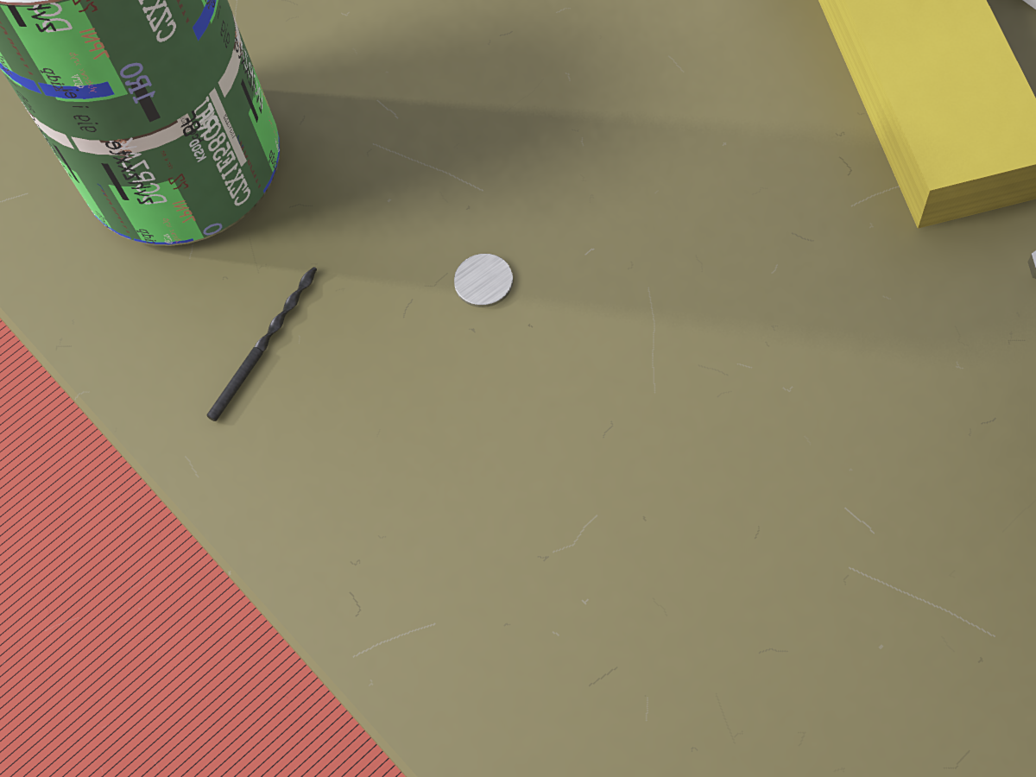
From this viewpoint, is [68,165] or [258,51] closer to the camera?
[68,165]

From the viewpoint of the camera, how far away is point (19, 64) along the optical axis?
1.231 ft

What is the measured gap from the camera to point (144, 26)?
36.9 centimetres

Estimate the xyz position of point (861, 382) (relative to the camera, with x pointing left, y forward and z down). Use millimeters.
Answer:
(-100, 416, -2)

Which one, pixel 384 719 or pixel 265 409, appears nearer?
pixel 384 719

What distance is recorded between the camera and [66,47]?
365 millimetres

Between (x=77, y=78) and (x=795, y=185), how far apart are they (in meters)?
0.216

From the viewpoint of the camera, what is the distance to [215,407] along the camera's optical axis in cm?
42.6

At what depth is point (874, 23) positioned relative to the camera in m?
0.446

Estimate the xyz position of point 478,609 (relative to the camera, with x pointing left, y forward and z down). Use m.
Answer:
(0.011, 0.396, 0.061)

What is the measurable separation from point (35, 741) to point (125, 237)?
1018 millimetres

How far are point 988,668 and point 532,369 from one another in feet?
0.501

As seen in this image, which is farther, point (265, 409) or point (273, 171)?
point (273, 171)

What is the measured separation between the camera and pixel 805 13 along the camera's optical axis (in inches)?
18.74

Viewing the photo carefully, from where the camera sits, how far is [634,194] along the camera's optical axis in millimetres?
450

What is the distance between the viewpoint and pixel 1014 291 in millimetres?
425

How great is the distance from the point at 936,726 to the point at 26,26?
294mm
